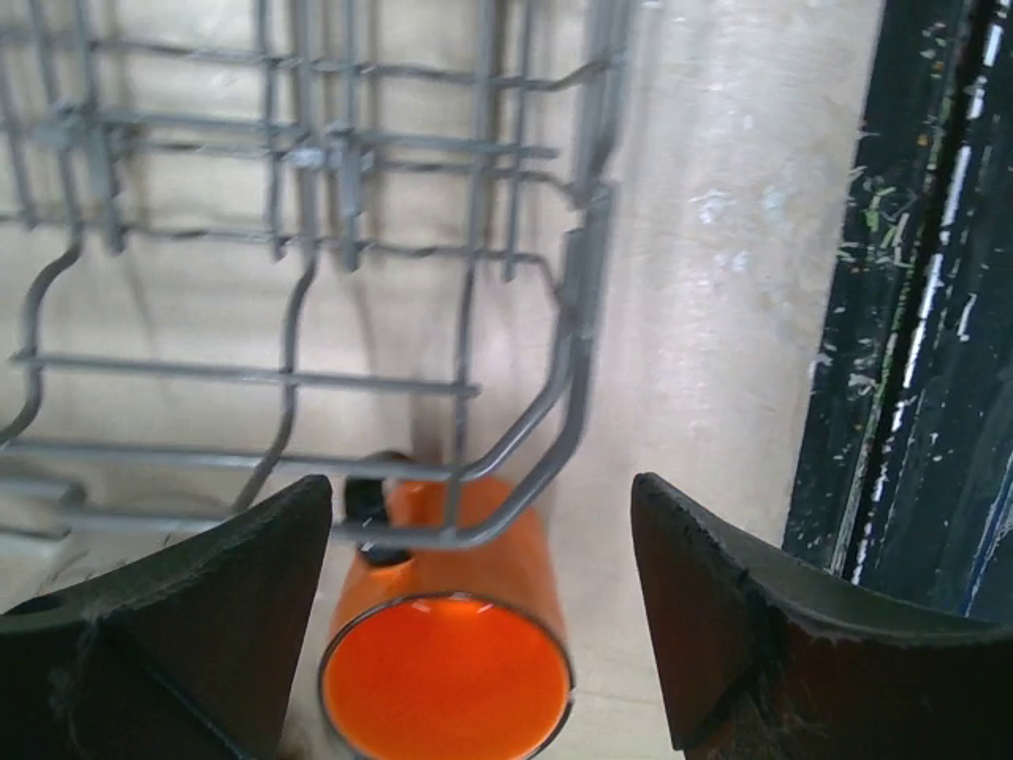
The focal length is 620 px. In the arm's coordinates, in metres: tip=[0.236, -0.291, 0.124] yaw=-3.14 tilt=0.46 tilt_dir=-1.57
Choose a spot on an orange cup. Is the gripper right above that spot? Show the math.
Orange cup: at (445, 665)
Going straight down, the gripper lands at: (490, 348)
Gap right in the picture ≈ -0.019 m
Gap up in the picture ≈ -0.128 m
Picture right, in the arm's axes = (cos(yaw), sin(yaw)) = (cos(-3.14), sin(-3.14)) = (-1.000, -0.002)
Picture up, in the arm's axes = (-sin(yaw), cos(yaw)) = (0.002, -1.000)
Move = gap right × picture right + gap up × picture up = -0.019 × (-1.000, -0.002) + (-0.128) × (0.002, -1.000) = (0.019, 0.128) m
New position = tip + move = (0.236, -0.291) + (0.019, 0.128) = (0.255, -0.163) m
Distance to move = √(0.019² + 0.128²) = 0.129 m
Lined up (within 0.02 m)? 0.129 ≥ 0.02, so no
